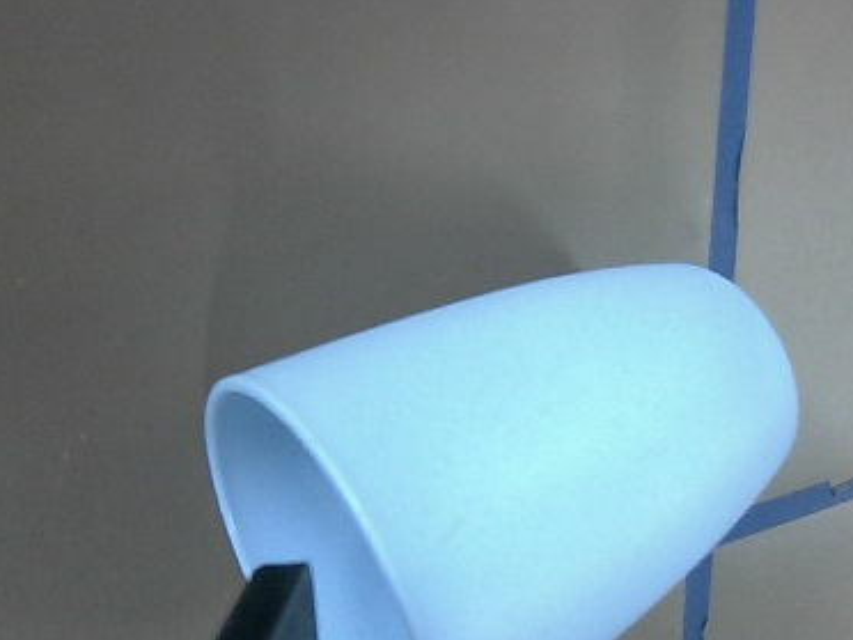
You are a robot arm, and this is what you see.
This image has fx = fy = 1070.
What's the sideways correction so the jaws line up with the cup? Left 0.9 inches
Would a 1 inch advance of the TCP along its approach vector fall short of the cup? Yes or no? No
